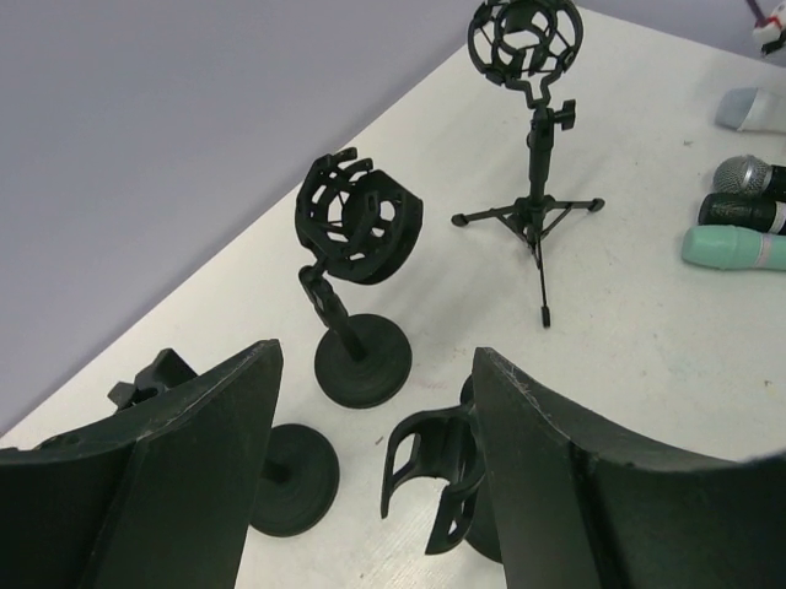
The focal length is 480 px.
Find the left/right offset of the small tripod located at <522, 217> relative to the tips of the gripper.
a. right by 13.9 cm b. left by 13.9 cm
a. right by 13.9 cm
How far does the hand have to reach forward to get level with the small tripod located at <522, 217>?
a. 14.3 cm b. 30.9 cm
b. 30.9 cm
